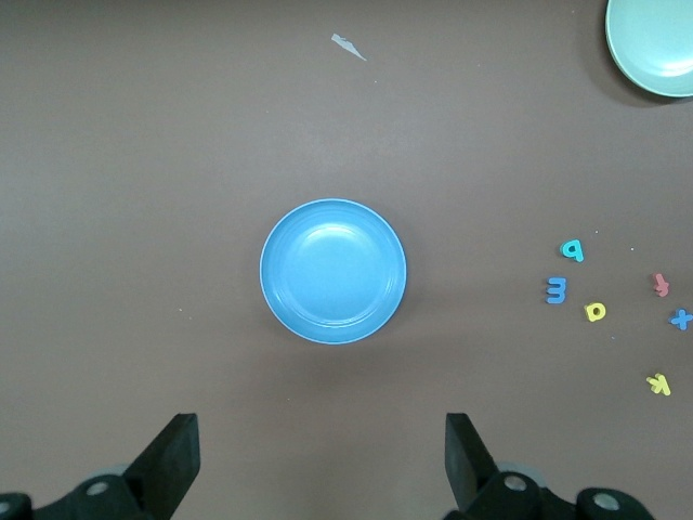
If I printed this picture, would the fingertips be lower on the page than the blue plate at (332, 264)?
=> Yes.
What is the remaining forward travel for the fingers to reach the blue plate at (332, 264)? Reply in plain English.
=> I'd say 41.4 cm.
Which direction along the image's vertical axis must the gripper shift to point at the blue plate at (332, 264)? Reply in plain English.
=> Shift up, then it points at the blue plate at (332, 264).
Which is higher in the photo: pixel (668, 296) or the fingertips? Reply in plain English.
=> In the photo, pixel (668, 296) appears higher than the fingertips.
